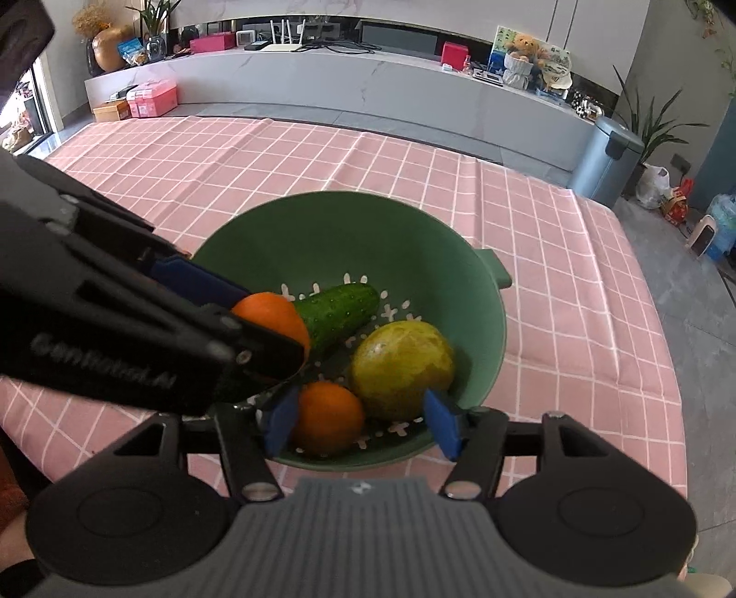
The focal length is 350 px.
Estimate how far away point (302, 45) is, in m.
1.369
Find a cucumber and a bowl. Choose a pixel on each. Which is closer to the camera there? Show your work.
Cucumber: at (341, 310), depth ≈ 23.0 cm
Bowl: at (483, 294), depth ≈ 20.9 cm
Compare the depths: 20.9 < 23.0
Closer: bowl
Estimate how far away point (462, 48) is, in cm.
122.6
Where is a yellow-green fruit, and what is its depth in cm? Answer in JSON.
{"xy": [402, 364], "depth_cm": 18.8}
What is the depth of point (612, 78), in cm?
110.5
